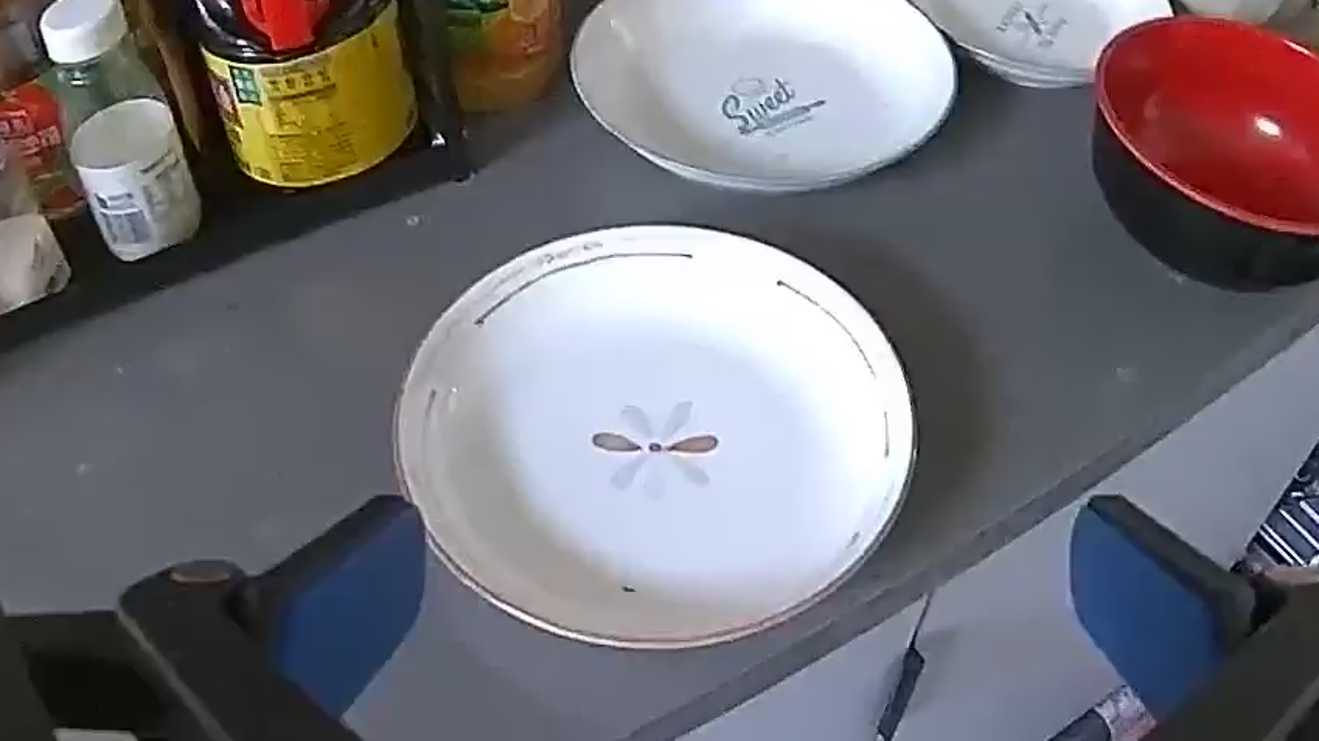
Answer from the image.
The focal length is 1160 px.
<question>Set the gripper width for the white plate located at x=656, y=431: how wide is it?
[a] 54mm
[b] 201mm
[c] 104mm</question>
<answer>b</answer>
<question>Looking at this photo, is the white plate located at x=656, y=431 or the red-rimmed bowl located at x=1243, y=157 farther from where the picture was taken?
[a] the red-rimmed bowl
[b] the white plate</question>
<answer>a</answer>
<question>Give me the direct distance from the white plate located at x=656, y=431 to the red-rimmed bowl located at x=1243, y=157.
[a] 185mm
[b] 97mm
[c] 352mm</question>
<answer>c</answer>
